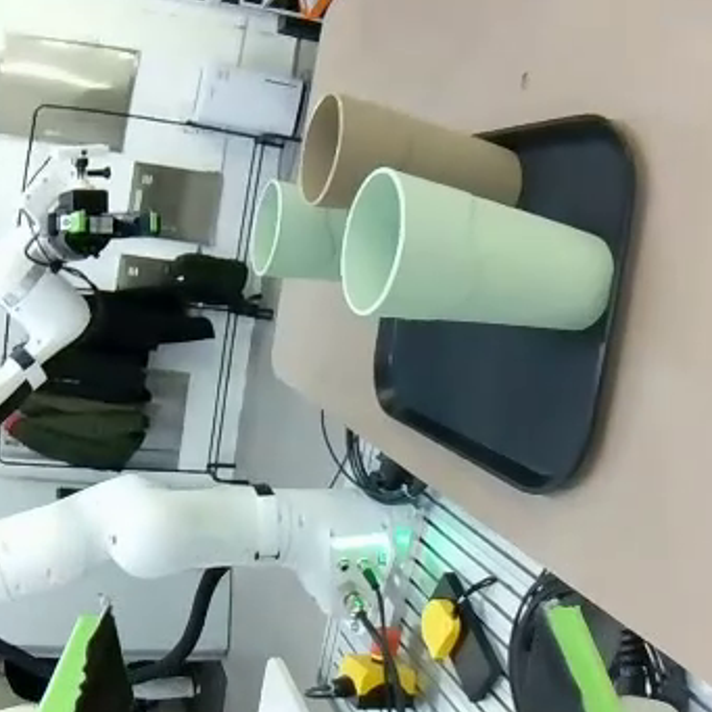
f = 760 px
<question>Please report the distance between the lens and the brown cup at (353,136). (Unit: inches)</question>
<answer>Around 19.6 inches.</answer>
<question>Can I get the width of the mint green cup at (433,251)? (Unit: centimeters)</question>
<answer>I'd estimate 7.1 centimeters.</answer>
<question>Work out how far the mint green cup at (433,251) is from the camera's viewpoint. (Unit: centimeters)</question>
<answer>About 40.0 centimeters.</answer>
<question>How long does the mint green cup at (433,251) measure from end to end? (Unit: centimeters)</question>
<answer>It comes to about 17.2 centimeters.</answer>
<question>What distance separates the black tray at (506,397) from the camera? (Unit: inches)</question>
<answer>22.4 inches or so.</answer>
